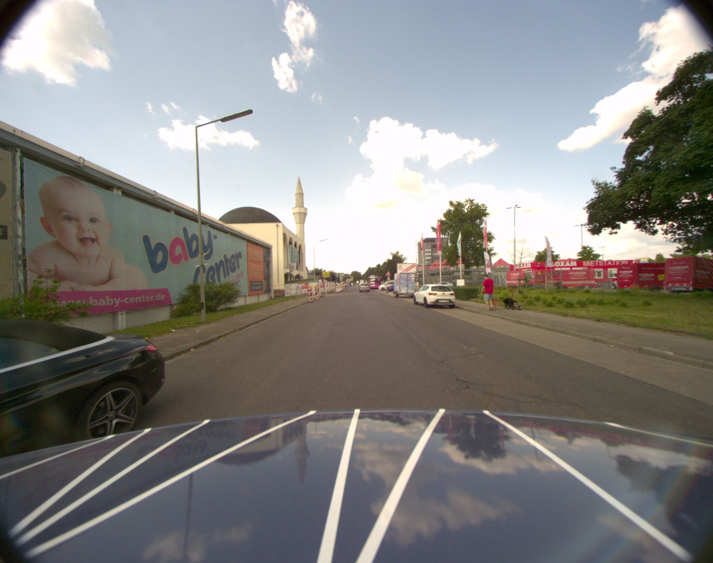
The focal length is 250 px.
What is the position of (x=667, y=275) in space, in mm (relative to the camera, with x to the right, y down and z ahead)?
(20260, -602, 16379)

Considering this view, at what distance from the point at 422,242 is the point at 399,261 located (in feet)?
47.4

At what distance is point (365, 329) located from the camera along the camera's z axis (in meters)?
9.09

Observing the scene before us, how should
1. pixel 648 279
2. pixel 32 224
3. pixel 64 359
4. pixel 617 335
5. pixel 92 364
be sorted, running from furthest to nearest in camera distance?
1. pixel 648 279
2. pixel 32 224
3. pixel 617 335
4. pixel 92 364
5. pixel 64 359

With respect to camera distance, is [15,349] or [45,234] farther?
[45,234]

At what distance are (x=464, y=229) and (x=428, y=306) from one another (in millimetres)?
53621

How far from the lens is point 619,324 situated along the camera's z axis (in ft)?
26.9

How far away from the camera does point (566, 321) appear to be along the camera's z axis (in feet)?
31.8

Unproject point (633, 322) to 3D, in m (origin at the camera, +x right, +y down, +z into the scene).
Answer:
(9.24, 1.27, 8.39)

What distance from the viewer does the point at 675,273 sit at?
16012mm

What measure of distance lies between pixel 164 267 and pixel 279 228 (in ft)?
87.4

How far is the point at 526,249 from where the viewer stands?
18.3m

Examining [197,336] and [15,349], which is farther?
[197,336]

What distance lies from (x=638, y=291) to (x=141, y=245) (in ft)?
105

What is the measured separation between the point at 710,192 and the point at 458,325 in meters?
10.2

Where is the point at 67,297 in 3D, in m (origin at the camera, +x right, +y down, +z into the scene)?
(-12.02, 0.54, 10.37)

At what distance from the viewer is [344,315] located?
1261 centimetres

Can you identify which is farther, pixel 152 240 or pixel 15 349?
pixel 152 240

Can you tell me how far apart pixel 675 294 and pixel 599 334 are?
1543 centimetres

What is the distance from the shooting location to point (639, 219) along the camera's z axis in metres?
14.7

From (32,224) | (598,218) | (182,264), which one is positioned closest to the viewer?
(32,224)

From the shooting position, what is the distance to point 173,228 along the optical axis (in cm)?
1644

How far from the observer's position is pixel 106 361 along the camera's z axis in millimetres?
2688
